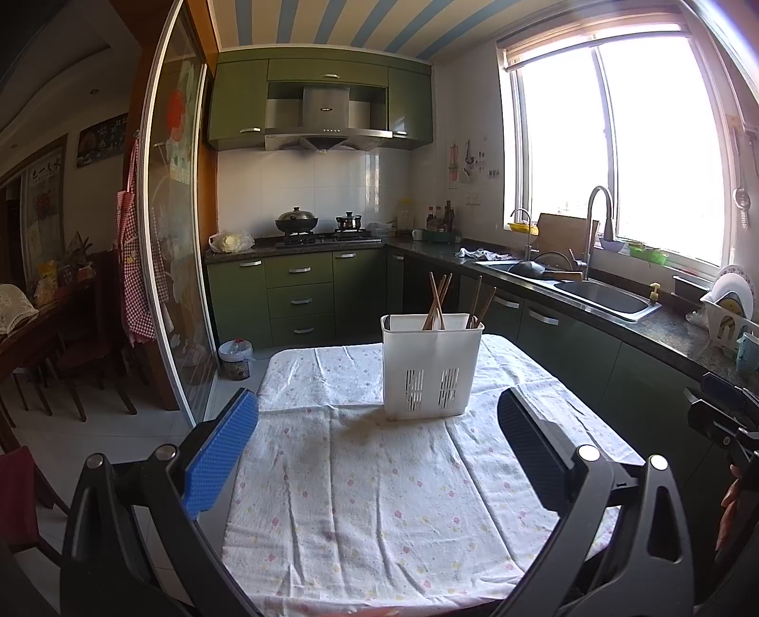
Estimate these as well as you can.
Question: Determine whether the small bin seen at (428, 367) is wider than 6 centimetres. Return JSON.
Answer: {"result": true}

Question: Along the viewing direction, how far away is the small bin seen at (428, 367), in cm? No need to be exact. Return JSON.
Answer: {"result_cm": 41}

